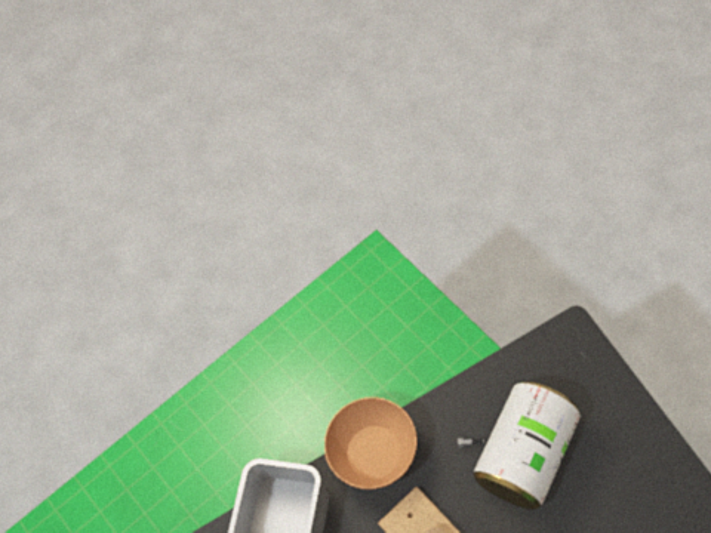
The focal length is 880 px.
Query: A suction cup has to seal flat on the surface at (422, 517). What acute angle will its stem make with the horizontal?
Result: 90°
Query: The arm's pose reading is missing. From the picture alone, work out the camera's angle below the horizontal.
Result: 63°
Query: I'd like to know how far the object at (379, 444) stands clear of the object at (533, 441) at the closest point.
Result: 6 centimetres
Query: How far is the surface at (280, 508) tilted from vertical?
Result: 90°
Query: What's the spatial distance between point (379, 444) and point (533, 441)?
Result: 17 centimetres
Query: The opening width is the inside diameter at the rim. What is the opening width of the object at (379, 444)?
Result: 9 centimetres
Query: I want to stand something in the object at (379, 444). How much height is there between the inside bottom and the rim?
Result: 4 centimetres
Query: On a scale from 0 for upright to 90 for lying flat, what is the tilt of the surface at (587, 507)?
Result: 90°
